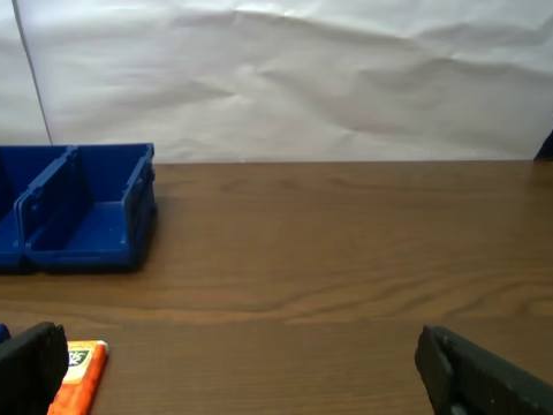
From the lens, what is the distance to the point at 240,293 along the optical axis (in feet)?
1.153

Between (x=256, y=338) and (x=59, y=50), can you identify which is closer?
(x=256, y=338)

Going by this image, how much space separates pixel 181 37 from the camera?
1.626 feet

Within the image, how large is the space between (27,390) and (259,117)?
514 millimetres

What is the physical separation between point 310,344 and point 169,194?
0.298m

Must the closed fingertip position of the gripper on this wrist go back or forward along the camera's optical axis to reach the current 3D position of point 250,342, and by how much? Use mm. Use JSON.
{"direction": "forward", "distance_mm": 203}

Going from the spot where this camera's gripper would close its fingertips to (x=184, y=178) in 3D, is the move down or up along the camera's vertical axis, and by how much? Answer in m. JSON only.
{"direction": "up", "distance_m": 0.075}

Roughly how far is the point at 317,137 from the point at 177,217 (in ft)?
0.822

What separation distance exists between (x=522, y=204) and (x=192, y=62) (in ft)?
1.586

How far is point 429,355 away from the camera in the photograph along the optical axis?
9.8 centimetres

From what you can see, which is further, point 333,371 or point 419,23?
point 419,23

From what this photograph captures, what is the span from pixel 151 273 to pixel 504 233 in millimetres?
404

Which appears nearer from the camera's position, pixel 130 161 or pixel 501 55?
pixel 130 161

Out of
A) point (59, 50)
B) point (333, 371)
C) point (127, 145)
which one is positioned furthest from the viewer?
point (59, 50)

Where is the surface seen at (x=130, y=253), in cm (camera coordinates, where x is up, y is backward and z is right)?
(-4.3, -34.5, -13.8)

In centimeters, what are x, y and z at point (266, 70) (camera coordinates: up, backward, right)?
(19.0, -52.8, -1.5)

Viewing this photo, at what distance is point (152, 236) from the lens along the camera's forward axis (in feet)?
1.383

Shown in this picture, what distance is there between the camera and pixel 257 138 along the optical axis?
576 mm

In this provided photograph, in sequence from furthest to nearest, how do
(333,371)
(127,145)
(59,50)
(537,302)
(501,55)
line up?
1. (501,55)
2. (59,50)
3. (127,145)
4. (537,302)
5. (333,371)

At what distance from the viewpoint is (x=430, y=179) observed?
0.583m

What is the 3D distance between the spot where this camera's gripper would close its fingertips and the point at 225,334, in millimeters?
224

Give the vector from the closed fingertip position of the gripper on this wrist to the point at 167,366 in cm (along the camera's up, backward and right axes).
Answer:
(-8.9, -18.0, -7.5)

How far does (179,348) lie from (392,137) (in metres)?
0.451

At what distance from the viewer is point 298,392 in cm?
26.8

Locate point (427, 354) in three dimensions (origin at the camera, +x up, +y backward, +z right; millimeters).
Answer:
(-37, -99, 38)

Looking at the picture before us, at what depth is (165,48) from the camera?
19.71 inches

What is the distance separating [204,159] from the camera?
58.6 cm
